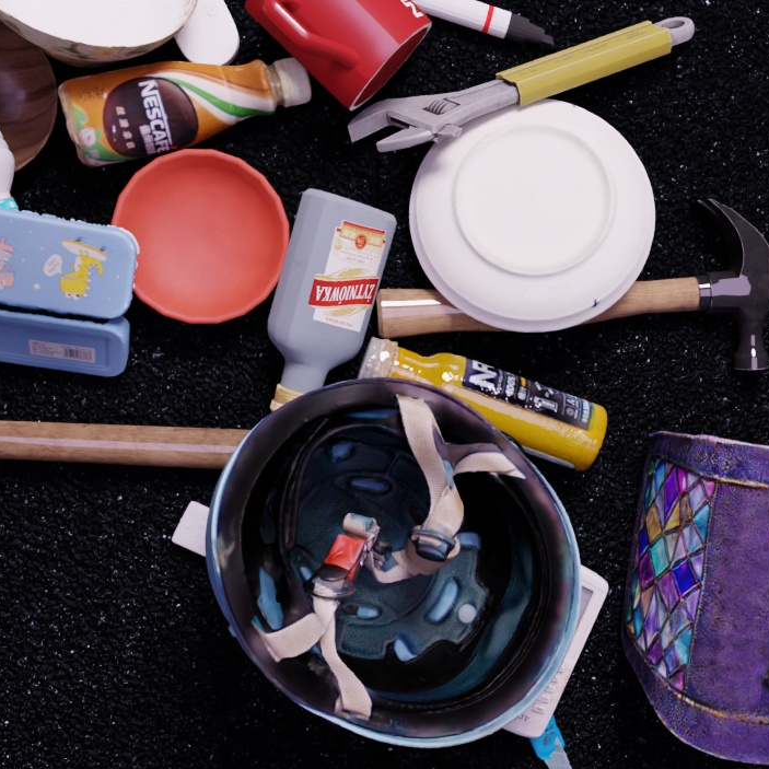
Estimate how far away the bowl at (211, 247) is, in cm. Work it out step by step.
Edges: (111, 222), (288, 222)
Actual size ≈ 12.7 cm
Size in the image = 288 - 111 = 177 px
Focal length ≈ 1000 px
Depth = focal length * actual size / size in the image = 1000 * 12.7 / 177 = 71.8 cm
